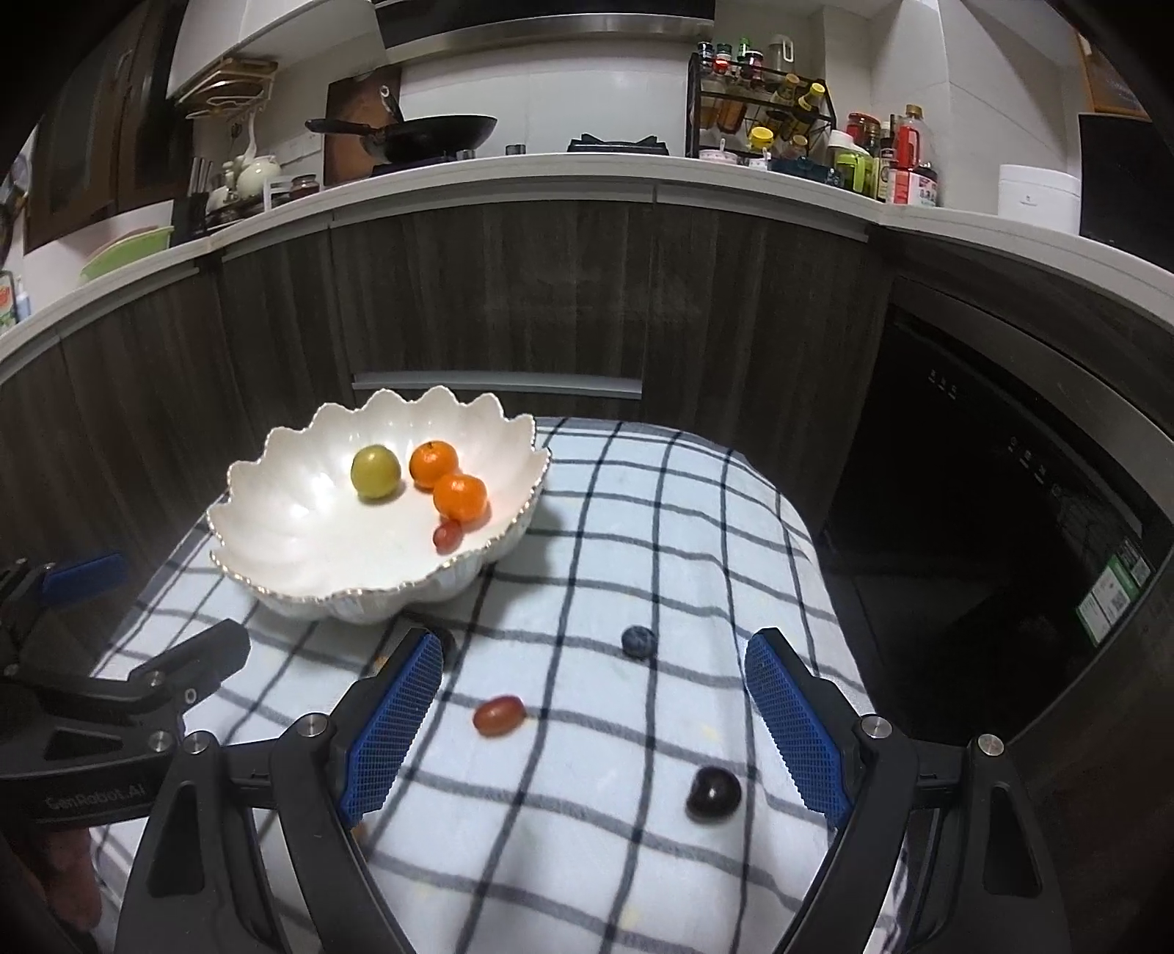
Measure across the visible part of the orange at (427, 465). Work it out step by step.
Real size ~ 4.6 cm
Opposite edges: (411, 477), (453, 447)
Size in the image = sqrt((453 - 411)**2 + (477 - 447)**2) = 52 px
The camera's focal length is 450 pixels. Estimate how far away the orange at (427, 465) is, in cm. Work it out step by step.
Distance = focal length * real size / size in the image = 450 * 4.6 / 52 = 39.8 cm
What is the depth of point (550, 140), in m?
0.93
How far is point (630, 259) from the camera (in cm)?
63.9
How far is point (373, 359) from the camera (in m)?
0.79
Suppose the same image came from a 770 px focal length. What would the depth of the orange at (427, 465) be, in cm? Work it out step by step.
Distance = focal length * real size / size in the image = 770 * 4.6 / 52 = 68.1 cm
